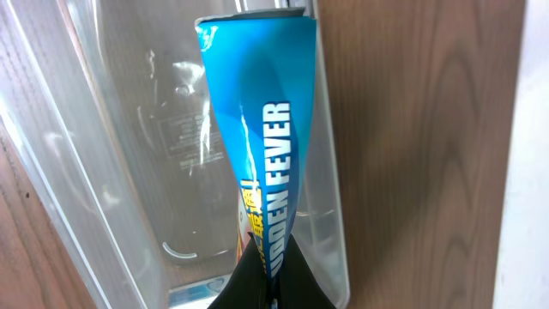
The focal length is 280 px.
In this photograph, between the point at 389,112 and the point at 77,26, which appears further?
the point at 389,112

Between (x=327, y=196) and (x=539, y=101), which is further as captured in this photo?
(x=539, y=101)

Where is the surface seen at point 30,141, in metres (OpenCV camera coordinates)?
(-0.163, -0.008, 0.186)

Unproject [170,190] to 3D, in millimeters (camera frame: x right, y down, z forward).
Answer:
(-83, 31, 227)

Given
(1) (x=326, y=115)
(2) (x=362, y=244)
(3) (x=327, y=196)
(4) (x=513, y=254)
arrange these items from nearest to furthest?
(1) (x=326, y=115)
(3) (x=327, y=196)
(2) (x=362, y=244)
(4) (x=513, y=254)

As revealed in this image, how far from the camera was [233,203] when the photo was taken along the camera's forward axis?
0.816ft

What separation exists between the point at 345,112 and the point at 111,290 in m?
0.258

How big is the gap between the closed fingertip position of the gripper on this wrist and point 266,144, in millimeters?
48

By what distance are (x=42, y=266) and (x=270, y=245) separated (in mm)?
231

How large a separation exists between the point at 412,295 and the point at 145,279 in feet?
1.110

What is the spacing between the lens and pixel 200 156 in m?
0.228

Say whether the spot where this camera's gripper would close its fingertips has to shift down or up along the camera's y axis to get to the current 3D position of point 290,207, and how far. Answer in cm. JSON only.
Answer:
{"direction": "up", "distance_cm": 2.1}

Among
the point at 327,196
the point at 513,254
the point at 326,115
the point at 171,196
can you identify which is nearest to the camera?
the point at 171,196

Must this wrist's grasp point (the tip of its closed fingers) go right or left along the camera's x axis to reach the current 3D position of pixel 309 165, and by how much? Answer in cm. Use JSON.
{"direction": "right", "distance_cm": 3.5}

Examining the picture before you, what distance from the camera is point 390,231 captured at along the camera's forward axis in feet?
1.070

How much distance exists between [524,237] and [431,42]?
34.2 cm

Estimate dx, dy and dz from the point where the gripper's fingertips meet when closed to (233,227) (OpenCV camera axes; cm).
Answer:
(-3.5, 3.3, 16.0)

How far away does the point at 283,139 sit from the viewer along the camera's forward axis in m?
0.065

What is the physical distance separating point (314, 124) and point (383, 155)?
9.3cm

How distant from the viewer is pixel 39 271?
0.686 ft

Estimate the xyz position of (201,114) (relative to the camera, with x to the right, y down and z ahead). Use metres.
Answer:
(-0.056, -0.031, 0.220)

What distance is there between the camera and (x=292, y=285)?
6.3 cm

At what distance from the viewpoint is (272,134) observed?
64mm

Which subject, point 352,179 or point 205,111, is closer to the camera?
point 205,111

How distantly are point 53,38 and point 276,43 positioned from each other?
19.0 cm

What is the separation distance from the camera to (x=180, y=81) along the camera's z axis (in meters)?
0.209

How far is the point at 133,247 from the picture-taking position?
8.99 inches
